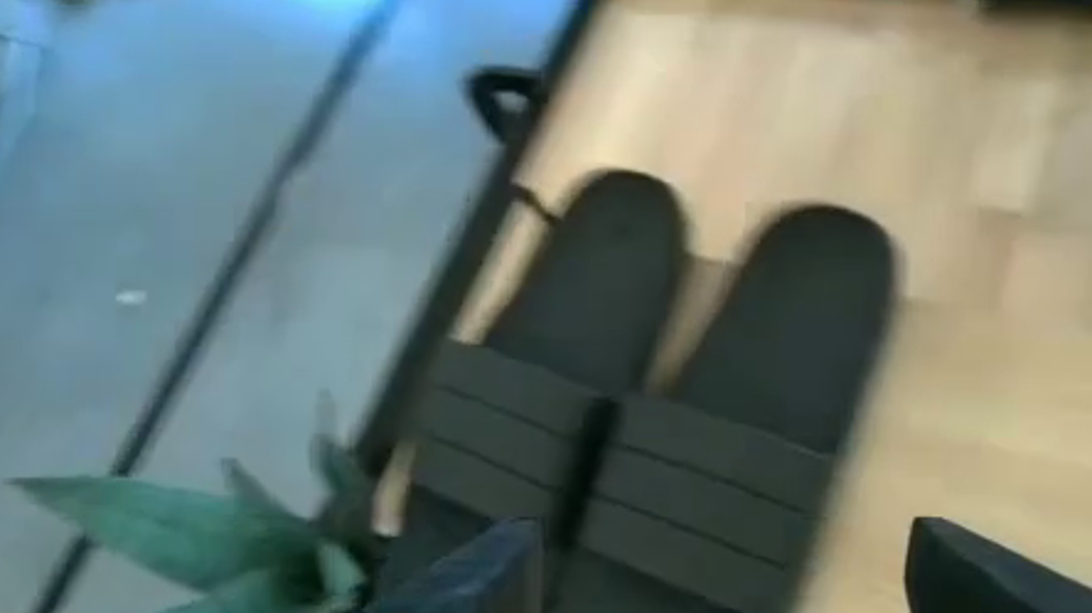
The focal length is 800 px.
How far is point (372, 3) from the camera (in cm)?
232.1
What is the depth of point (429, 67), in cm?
214.7
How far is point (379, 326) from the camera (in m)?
1.808
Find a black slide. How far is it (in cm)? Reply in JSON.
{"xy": [684, 579], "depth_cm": 30.8}
